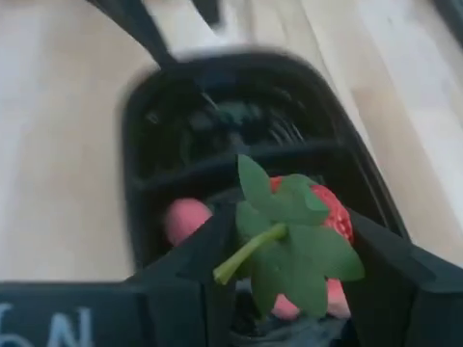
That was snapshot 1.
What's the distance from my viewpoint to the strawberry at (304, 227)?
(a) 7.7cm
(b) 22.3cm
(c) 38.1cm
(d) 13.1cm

a

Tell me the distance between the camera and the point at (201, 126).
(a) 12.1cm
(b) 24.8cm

b

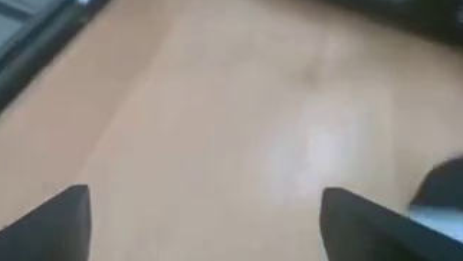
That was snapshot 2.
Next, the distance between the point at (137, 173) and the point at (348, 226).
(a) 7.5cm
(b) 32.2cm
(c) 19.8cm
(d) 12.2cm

d

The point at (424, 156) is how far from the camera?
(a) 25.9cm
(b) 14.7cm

a

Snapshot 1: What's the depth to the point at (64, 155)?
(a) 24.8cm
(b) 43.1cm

a

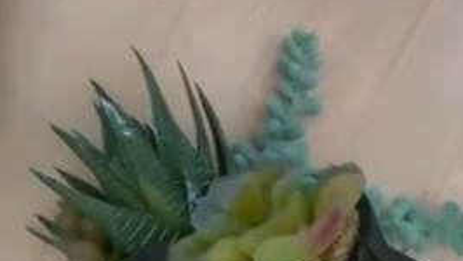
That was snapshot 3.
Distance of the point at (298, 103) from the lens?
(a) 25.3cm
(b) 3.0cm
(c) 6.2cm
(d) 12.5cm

a

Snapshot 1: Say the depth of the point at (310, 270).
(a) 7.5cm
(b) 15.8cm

a

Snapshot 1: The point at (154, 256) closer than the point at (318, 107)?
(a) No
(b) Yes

b

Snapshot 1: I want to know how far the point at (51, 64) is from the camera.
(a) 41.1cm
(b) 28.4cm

b

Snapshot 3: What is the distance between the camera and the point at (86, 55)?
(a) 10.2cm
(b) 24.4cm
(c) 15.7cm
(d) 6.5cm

b

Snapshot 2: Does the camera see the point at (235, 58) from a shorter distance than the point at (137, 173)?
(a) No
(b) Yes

a

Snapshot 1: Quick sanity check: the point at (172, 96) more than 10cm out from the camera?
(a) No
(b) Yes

b

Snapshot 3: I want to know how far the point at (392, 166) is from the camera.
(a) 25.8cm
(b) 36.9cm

a

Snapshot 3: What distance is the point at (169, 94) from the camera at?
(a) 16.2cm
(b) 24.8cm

b

